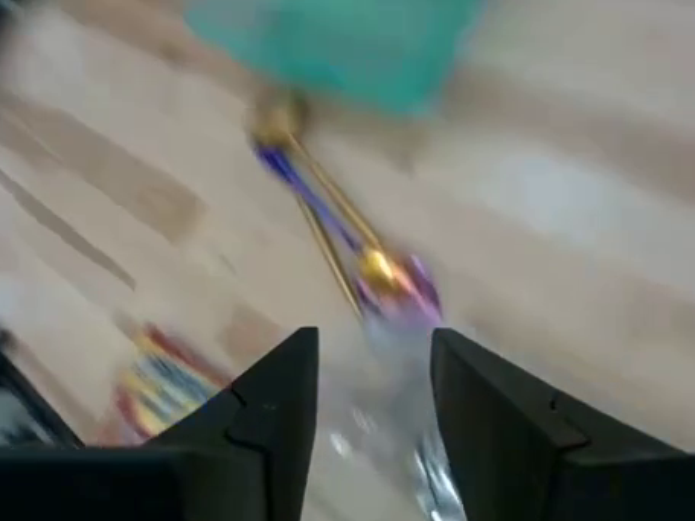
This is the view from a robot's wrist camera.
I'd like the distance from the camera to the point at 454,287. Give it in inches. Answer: 12.3
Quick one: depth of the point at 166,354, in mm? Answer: 356
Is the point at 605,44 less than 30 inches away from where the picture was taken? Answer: yes
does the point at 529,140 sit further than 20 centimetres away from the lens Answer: yes
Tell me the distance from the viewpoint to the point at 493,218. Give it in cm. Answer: 31.1
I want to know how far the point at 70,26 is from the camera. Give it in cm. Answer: 51.7
